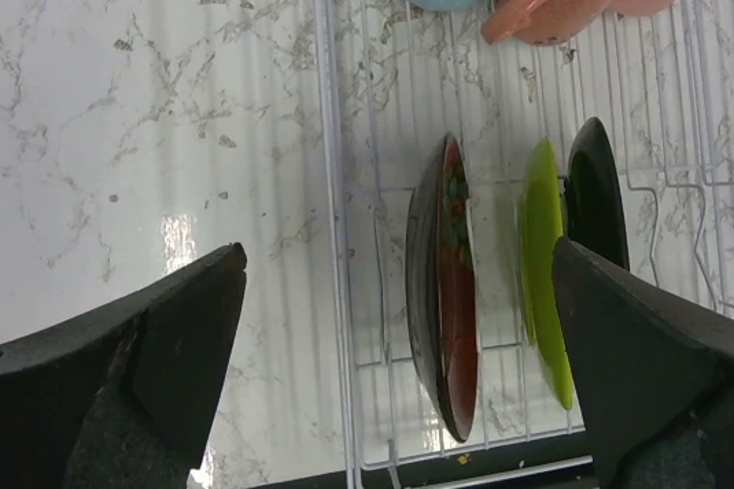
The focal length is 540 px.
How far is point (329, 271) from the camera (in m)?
0.348
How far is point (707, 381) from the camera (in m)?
0.073
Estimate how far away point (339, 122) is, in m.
0.353
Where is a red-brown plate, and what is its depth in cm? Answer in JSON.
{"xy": [443, 284], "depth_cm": 21.8}
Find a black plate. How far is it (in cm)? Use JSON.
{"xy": [596, 195], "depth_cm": 25.3}
